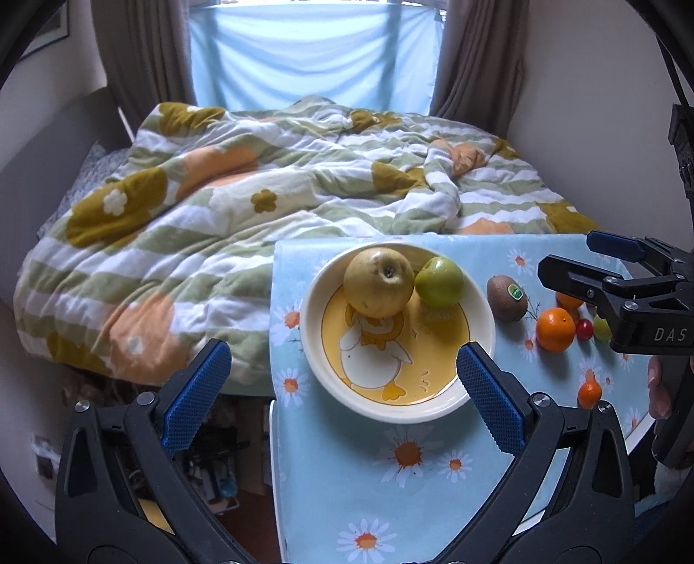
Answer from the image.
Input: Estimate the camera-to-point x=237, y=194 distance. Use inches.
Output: Maybe 24.3 inches.
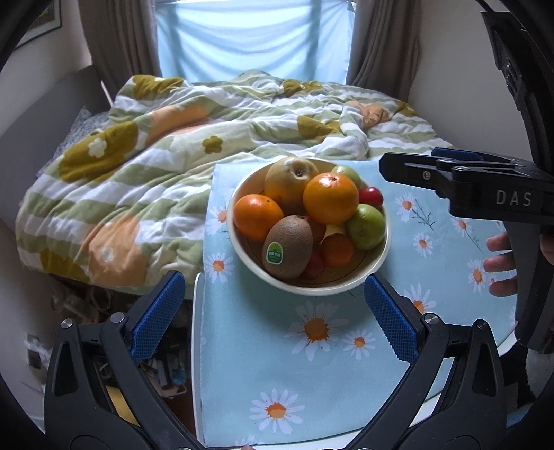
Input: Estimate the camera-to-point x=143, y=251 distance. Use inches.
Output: Maybe 17.4 inches.
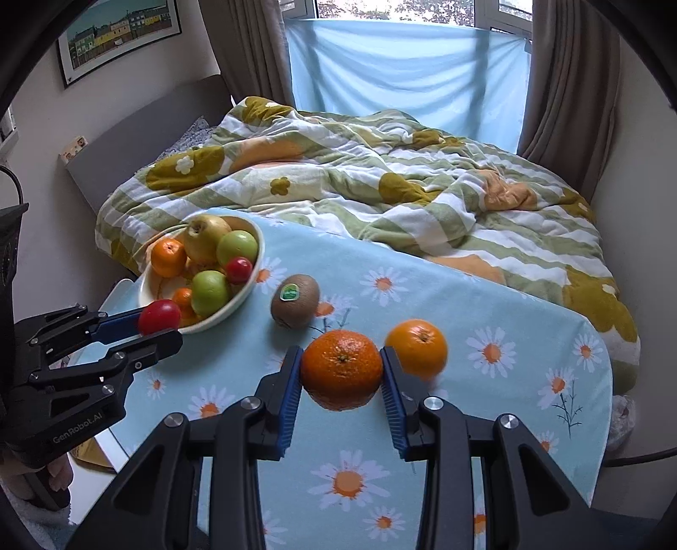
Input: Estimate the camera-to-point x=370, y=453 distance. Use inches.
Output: Maybe 7.6 inches.
